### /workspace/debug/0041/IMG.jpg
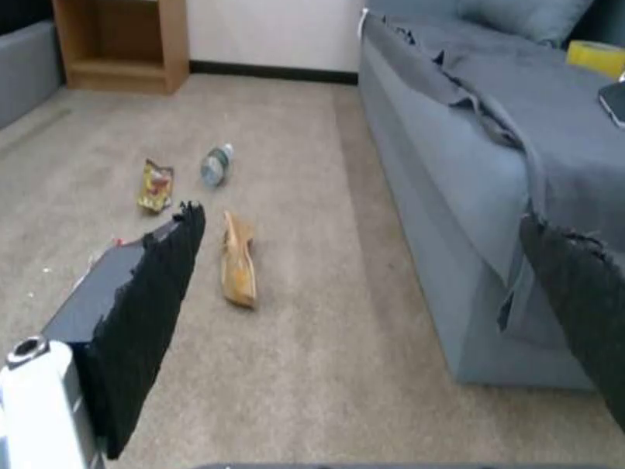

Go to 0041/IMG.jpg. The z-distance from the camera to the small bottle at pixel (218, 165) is 100.1 cm.
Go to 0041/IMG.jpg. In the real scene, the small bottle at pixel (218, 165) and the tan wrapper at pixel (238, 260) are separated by 36.1 cm, point to point.
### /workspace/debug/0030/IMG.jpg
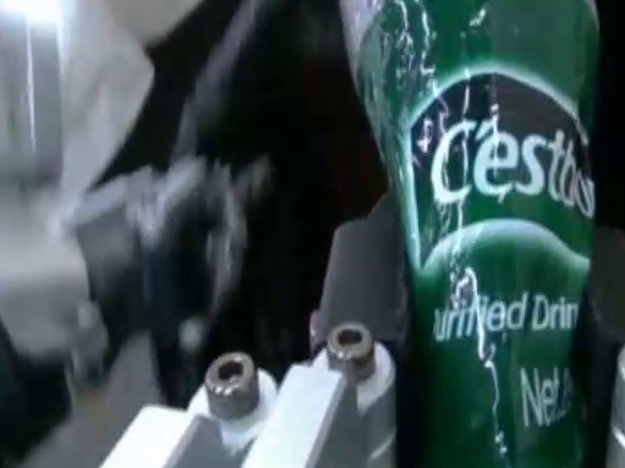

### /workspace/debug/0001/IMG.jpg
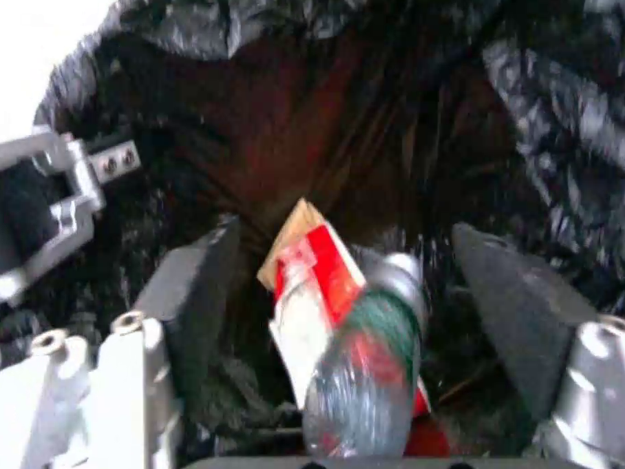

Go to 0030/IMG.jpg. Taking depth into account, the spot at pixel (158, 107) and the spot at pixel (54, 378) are 45.4 cm apart.
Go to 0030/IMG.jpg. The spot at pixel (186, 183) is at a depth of 23.2 cm.
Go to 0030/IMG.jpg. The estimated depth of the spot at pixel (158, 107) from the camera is 63.0 cm.
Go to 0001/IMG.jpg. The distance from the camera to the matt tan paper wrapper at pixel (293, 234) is 31.5 cm.
